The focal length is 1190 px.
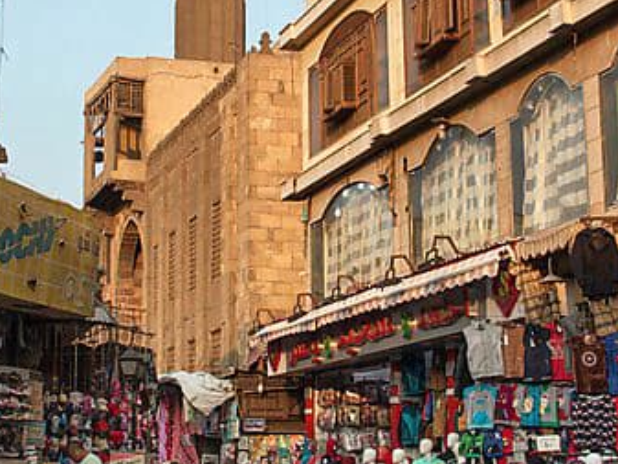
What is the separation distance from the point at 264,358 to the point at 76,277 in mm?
7857

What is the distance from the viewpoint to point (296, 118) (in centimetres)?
2869

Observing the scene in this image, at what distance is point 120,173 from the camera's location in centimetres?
4034

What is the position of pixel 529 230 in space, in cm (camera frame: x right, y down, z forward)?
(300, -2, 1635)

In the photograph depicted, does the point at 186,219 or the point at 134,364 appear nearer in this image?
the point at 134,364

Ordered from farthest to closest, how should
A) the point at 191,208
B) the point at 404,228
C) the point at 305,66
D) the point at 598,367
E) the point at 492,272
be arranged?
the point at 191,208 > the point at 305,66 > the point at 404,228 > the point at 492,272 > the point at 598,367

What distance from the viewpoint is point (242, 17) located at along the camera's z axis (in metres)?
50.9

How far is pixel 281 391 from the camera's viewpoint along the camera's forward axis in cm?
2475

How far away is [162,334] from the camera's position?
118ft

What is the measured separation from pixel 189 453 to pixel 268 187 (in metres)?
7.70

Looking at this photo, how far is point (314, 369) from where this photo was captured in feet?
73.5

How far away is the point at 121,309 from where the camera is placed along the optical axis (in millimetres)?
40948

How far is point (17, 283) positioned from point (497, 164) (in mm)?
7023

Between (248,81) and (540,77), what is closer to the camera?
(540,77)

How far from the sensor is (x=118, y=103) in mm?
41339

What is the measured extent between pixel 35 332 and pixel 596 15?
367 inches

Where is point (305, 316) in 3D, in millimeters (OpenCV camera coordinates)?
(-75, 1549, 21733)

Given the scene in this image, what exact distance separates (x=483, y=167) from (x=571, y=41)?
2891 mm

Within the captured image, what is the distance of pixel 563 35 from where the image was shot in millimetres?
15403

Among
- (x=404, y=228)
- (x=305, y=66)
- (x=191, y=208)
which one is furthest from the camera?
(x=191, y=208)

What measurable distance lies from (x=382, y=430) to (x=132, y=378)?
4.75 meters

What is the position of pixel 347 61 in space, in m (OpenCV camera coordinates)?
(0.73, -3.27, 22.84)

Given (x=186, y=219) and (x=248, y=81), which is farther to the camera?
(x=186, y=219)
